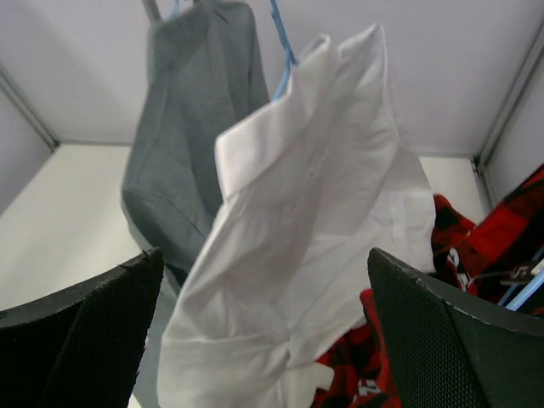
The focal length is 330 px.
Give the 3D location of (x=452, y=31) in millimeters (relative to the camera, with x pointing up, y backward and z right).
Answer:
(309, -579, 318)

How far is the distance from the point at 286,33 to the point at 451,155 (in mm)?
472

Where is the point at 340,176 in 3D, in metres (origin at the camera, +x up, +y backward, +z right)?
(0.049, -0.541, 0.111)

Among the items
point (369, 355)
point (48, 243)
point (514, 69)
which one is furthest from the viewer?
point (48, 243)

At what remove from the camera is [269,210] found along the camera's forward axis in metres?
0.311

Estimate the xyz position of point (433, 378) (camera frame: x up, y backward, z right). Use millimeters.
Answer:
(-47, -91, 44)

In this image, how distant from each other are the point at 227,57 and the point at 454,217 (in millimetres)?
500

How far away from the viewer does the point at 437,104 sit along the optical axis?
0.700m

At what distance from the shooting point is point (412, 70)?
65.2 cm

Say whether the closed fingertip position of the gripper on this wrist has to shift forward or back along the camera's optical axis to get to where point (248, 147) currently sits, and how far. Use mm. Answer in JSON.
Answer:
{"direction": "forward", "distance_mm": 109}

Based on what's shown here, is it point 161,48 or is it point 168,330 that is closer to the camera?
point 168,330

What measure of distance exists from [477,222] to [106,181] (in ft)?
2.801

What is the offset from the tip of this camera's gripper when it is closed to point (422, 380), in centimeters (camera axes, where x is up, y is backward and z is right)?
(-3.1, 5.2, 4.8)

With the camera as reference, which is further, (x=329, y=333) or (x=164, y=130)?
(x=329, y=333)

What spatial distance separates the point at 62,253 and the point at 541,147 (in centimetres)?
93.8

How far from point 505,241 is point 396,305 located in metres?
0.160

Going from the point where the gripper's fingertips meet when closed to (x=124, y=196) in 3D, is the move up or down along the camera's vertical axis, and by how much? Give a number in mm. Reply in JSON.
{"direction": "up", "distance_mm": 30}

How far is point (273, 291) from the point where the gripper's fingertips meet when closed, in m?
0.363

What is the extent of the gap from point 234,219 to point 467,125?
67.3 cm

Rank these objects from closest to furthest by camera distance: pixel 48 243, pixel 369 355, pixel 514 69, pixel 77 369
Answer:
pixel 77 369, pixel 369 355, pixel 514 69, pixel 48 243

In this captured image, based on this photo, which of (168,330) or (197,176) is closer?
(168,330)

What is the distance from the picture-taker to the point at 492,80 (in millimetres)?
636

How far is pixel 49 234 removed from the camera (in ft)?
2.462

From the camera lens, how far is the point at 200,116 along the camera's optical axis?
1.369 feet

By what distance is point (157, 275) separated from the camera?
14.1 cm

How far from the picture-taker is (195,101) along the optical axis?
0.413m

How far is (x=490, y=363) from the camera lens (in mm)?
67
